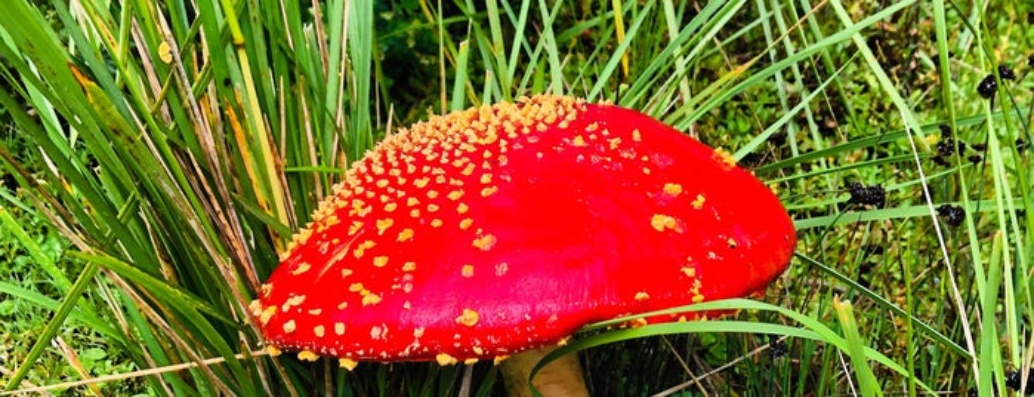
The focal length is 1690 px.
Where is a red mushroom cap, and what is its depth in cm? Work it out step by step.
Pixel: (518, 234)
Edges: (269, 279), (771, 194)
Size in pixels = sqrt((771 - 269)**2 + (279 - 194)**2) = 509 px
Actual size ~ 14.0 cm
Depth = focal length * actual size / size in pixels = 1690 * 14.0 / 509 = 46.5 cm
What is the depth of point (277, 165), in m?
0.520
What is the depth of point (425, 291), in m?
0.449
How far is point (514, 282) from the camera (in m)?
0.447
